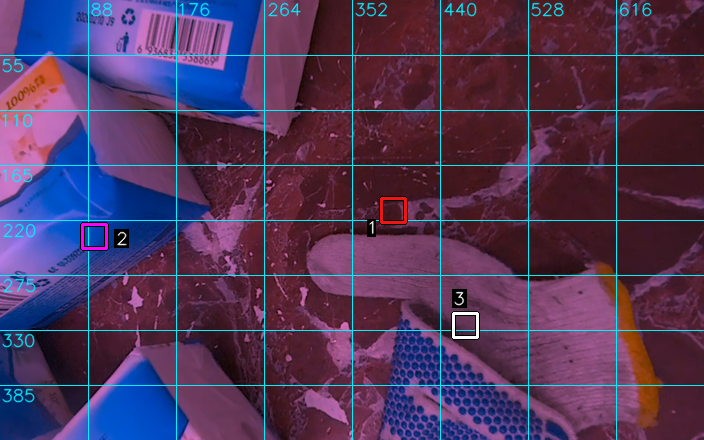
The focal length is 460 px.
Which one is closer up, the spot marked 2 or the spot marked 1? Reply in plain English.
The spot marked 2, it seems.

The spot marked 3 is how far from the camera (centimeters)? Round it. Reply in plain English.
It's roughly 23 centimeters from the lens.

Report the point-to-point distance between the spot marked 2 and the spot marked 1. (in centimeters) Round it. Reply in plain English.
It's about 15 centimeters.

